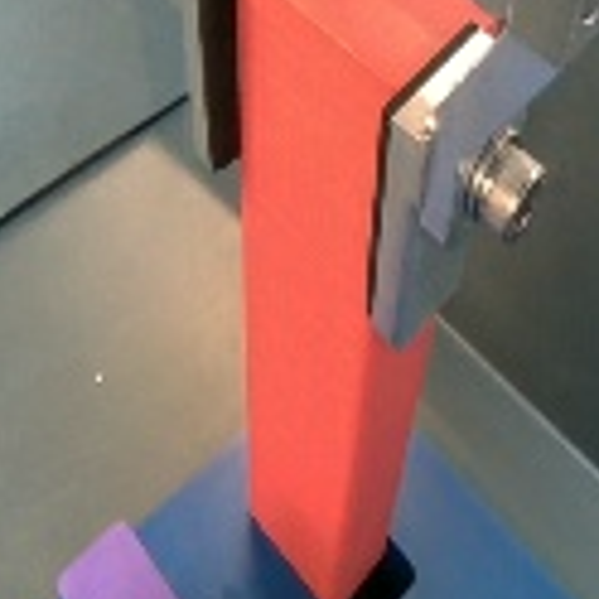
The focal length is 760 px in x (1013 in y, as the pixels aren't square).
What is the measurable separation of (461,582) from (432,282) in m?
0.127

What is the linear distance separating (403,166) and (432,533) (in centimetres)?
15.1

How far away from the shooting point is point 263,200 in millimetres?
152

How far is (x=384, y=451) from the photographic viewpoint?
18.3 centimetres

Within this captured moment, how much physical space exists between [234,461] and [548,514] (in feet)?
0.440

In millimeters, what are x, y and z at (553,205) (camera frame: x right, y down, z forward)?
(102, -28, 306)

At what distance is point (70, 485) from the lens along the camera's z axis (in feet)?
1.006

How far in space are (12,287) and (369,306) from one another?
270 mm

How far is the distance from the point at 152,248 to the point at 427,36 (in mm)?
274

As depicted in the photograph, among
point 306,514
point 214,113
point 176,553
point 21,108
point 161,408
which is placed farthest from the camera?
point 21,108

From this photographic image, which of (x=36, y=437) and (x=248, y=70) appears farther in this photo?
(x=36, y=437)

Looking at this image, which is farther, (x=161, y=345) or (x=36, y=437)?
(x=161, y=345)

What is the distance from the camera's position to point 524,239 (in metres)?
0.318

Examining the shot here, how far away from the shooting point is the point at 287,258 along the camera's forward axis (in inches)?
6.11

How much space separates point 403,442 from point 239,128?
0.076 m

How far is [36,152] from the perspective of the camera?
392 mm

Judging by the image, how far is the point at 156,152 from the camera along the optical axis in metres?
0.414

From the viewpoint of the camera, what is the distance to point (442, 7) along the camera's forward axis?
0.124m

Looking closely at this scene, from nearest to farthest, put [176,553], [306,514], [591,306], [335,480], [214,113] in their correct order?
[214,113]
[335,480]
[306,514]
[176,553]
[591,306]

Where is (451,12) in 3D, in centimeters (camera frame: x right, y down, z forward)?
(2.4, -3.4, 12.3)

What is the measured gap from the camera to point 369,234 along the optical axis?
13.1cm

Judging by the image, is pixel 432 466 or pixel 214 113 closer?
pixel 214 113

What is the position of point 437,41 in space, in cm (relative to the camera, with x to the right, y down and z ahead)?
(2.1, -3.0, 11.9)
